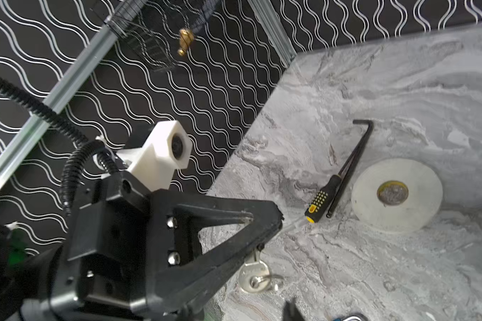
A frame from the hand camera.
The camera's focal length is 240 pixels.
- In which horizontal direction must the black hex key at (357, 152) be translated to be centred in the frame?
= left
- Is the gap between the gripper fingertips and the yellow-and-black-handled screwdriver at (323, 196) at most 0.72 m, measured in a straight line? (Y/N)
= Y.
